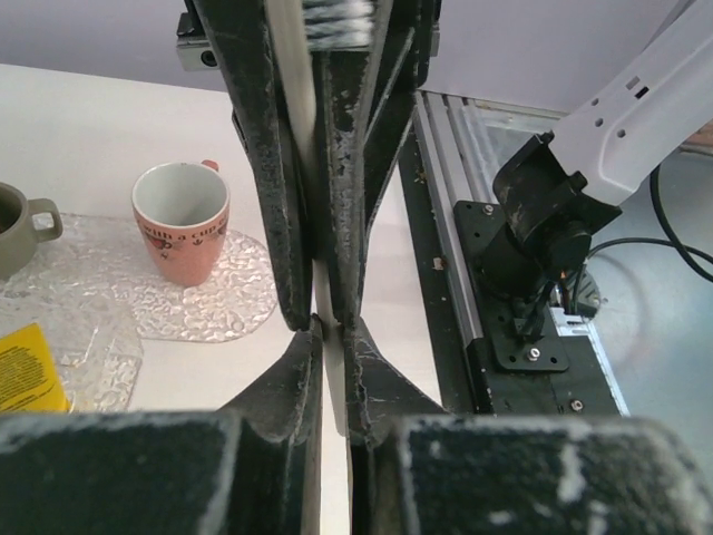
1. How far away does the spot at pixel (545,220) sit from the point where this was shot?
0.362 metres.
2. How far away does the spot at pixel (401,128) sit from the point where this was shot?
0.136 metres.
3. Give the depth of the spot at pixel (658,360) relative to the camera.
0.470 metres.
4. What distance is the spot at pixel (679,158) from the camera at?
0.708 metres.
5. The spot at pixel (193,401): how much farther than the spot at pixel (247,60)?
0.252 metres.
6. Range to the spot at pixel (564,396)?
0.413 metres.
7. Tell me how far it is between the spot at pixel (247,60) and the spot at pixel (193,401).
0.305 metres.
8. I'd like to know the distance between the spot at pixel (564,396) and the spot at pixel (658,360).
0.130 metres.
